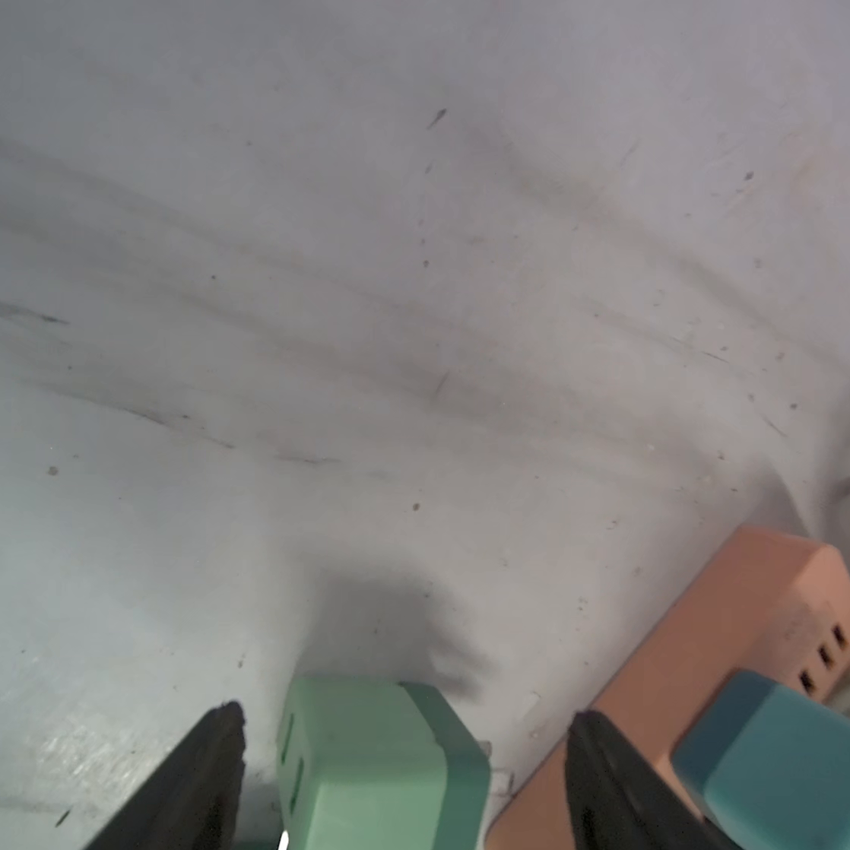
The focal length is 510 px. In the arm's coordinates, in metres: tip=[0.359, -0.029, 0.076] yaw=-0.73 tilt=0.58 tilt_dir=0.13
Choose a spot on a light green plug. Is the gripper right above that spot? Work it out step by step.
Light green plug: pixel (382, 774)
Where the gripper would land: (335, 626)
Error right in the picture ≈ 0.001 m
Error up in the picture ≈ -0.019 m
Picture right, in the arm's axes = (cos(yaw), sin(yaw)) = (cos(-0.73), sin(-0.73)) = (0.745, -0.667)
Picture up, in the arm's axes = (-sin(yaw), cos(yaw)) = (0.667, 0.745)
Move = error right × picture right + error up × picture up = 0.001 × (0.745, -0.667) + (-0.019) × (0.667, 0.745) = (-0.012, -0.015) m
Target = tip + move = (0.359, -0.029) + (-0.012, -0.015) = (0.347, -0.044) m
Length of the move = √((-0.012)² + (-0.015)²) = 0.019 m
Lined up (within 0.02 m)? 0.019 < 0.02, so yes
